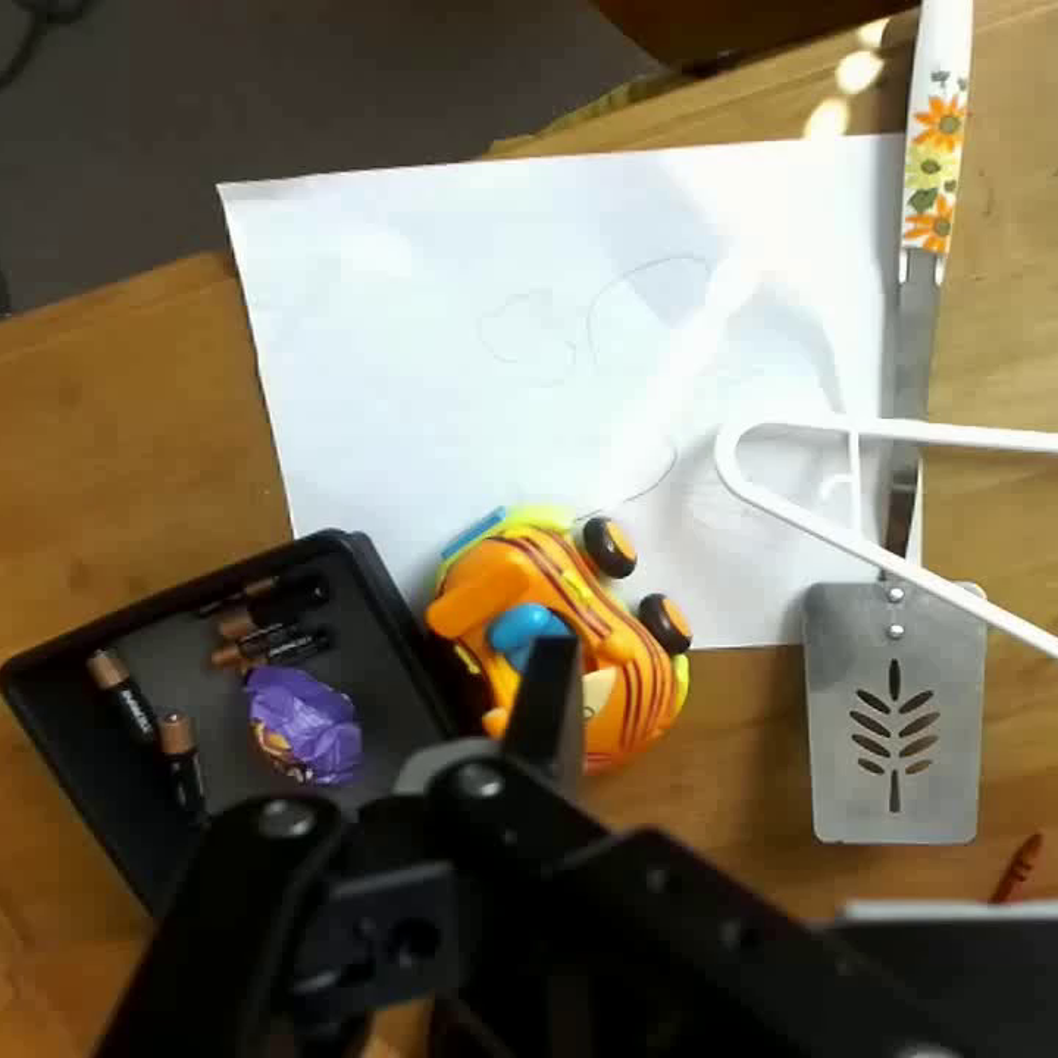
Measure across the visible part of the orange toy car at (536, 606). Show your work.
Real size ~ 11.7 cm
Opposite edges: (476, 523), (640, 749)
Size in the image = sqrt((640 - 476)**2 + (749 - 523)**2) = 279 px
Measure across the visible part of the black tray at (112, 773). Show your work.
Real size ~ 17.3 cm
Opposite edges: (69, 794), (411, 614)
Size in the image = sqrt((411 - 69)**2 + (794 - 614)**2) = 386 px
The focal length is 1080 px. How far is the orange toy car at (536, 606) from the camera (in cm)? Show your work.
Distance from the camera = focal length * real size / size in the image = 1080 * 11.7 / 279 = 45.3 cm
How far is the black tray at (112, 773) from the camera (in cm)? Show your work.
Distance from the camera = focal length * real size / size in the image = 1080 * 17.3 / 386 = 48.4 cm
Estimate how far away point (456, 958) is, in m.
0.115
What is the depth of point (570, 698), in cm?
13.6
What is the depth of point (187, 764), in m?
0.501
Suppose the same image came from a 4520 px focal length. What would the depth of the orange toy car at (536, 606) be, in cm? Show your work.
Distance from the camera = focal length * real size / size in the image = 4520 * 11.7 / 279 = 189.5 cm
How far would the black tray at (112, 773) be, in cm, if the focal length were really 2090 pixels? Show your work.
Distance from the camera = focal length * real size / size in the image = 2090 * 17.3 / 386 = 93.7 cm
